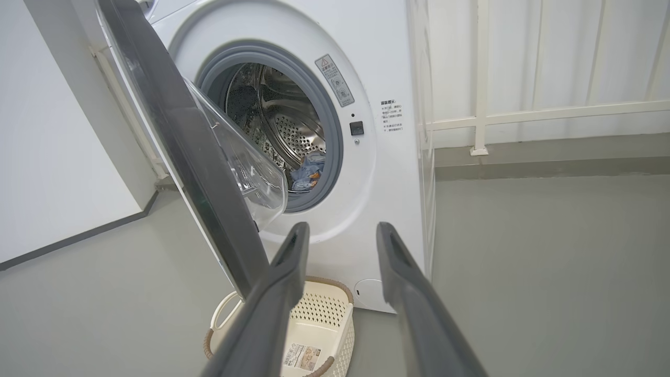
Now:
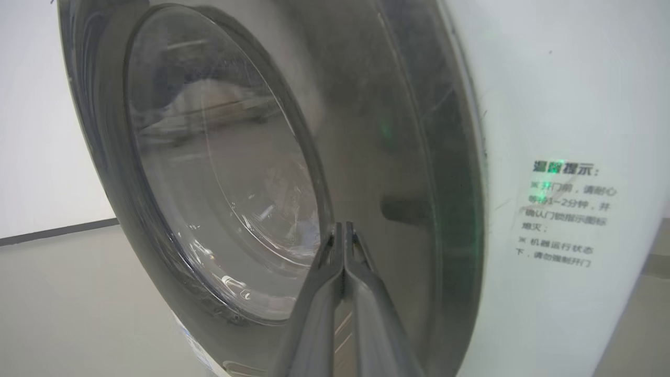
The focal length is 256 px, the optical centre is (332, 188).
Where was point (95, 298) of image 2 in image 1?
[131, 274]
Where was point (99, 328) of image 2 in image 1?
[148, 289]
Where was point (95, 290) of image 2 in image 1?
[127, 270]
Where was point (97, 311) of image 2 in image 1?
[139, 281]
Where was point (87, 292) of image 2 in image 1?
[121, 273]
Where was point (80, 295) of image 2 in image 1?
[116, 276]
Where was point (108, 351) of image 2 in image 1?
[165, 297]
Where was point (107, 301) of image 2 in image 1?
[143, 273]
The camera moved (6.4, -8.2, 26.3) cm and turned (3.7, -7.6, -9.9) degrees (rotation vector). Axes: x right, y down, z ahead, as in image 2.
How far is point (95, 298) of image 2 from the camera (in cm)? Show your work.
Same point in image 1: (131, 274)
Lens distortion: too large to triangulate
Depth ≈ 80.0 cm
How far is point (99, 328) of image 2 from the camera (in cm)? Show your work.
Same point in image 1: (148, 289)
Lens distortion: too large to triangulate
Depth ≈ 67.8 cm
